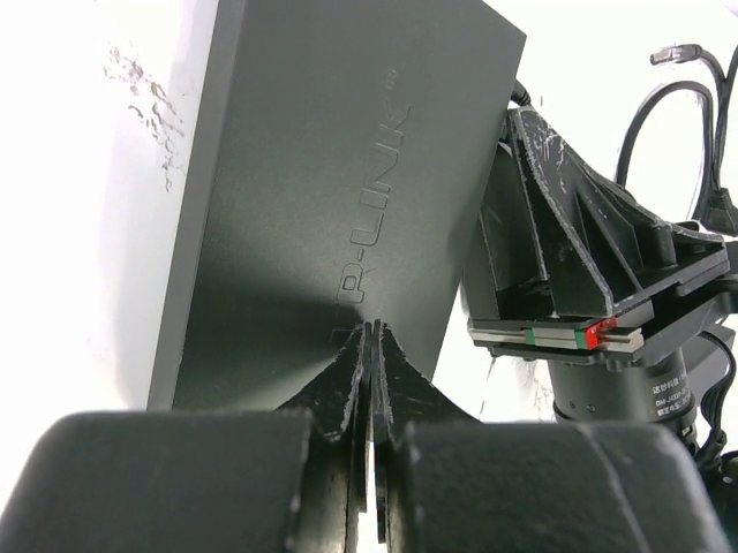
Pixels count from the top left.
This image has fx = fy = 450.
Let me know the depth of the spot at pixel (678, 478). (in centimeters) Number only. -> 3.1
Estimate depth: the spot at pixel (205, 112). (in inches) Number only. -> 4.5
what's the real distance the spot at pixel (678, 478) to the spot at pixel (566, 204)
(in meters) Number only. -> 0.155
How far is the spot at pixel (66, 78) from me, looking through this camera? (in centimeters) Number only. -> 10.9
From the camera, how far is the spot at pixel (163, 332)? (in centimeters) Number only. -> 12.7
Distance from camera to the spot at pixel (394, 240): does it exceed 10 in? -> no
